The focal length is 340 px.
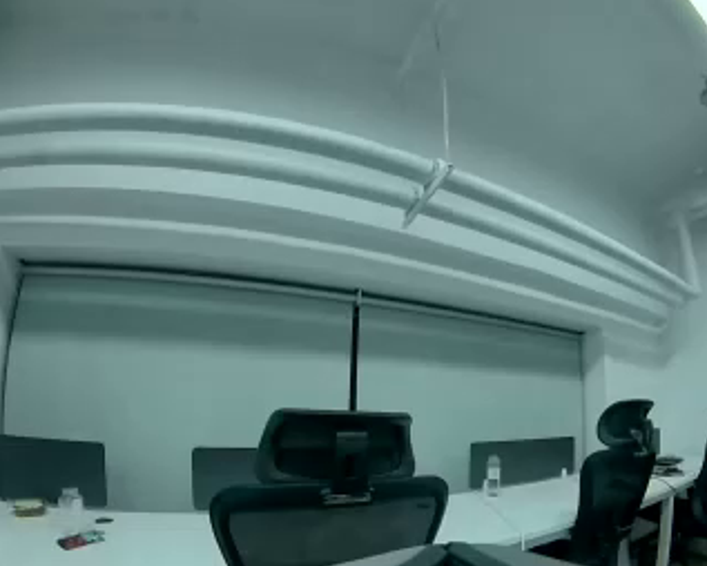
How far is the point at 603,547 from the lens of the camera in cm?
70.8

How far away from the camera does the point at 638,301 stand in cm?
199.7

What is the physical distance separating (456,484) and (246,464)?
113.1 cm

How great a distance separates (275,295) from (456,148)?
1.310 m

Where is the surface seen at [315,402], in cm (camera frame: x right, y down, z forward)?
(-19.5, 55.5, 155.1)

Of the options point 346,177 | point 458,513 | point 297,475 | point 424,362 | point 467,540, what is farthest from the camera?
point 424,362

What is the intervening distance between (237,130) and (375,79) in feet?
3.887

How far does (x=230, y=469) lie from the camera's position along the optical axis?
3.600 ft

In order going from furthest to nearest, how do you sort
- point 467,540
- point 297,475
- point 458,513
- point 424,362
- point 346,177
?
point 424,362 > point 346,177 > point 458,513 > point 467,540 > point 297,475

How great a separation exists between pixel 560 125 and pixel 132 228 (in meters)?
2.499

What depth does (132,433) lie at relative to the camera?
1306 millimetres

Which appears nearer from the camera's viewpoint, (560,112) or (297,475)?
(297,475)

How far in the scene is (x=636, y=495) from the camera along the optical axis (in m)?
0.767

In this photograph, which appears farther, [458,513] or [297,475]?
[458,513]

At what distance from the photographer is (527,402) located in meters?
1.810

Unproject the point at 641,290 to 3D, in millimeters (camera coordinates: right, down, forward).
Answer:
(1846, -71, 1748)

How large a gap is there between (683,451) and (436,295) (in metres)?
2.385

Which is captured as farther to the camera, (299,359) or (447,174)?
(299,359)

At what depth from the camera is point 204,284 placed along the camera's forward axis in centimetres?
161.4

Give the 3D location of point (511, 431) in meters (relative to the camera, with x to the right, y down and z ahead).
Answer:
(0.938, 0.859, 1.714)

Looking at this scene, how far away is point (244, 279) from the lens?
1.658 meters

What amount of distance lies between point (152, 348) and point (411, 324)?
1269 mm

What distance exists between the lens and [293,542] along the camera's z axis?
54.9 cm
